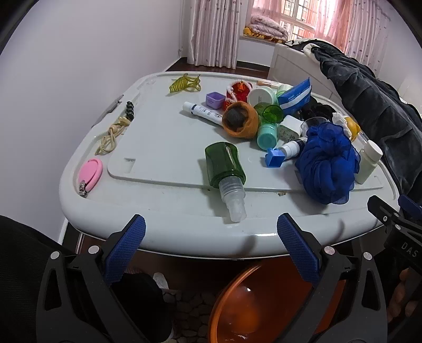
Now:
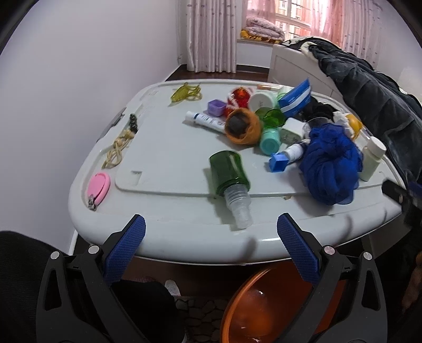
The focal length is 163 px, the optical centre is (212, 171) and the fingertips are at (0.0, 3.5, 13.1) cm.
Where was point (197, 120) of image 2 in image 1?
[194, 111]
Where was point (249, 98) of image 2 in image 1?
[249, 93]
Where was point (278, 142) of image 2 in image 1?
[276, 137]
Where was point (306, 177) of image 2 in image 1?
[302, 174]
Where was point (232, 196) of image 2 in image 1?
[227, 188]
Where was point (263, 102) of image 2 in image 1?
[262, 97]
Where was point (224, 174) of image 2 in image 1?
[219, 165]
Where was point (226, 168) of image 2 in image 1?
[221, 159]
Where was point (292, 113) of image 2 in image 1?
[291, 111]
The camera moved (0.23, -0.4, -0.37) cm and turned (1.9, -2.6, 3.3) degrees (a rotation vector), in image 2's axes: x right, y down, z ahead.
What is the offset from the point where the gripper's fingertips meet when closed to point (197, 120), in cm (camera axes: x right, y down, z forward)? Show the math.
Same point in image 1: (194, 111)
Lens distortion: small
Corrected for the turn = (194, 111) rotated by (-1.9, 2.6, -3.3) degrees = (198, 118)
Disparity in y = 118 - 120 = -2 px, too small to triangulate
Depth ≈ 26.3 cm
Right of the camera ≈ -2.5 cm
Down from the camera ≈ -8.6 cm
From the fingertips = (right, down, depth) - fingertips = (-2.5, -8.6, 26.3) - (0.0, 3.5, 13.1) = (-2.5, -12.1, 13.2) cm
Would closing now pinch that exact spot? no
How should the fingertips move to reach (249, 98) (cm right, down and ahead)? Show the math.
Same point in image 1: (249, 93)
Lens distortion: too large to triangulate
Depth ≈ 26.3 cm
Right of the camera ≈ 6.7 cm
Down from the camera ≈ -12.9 cm
From the fingertips = (right, down, depth) - fingertips = (6.7, -12.9, 26.3) - (0.0, 3.5, 13.1) = (6.7, -16.4, 13.2) cm
Would closing now pinch that exact spot? no
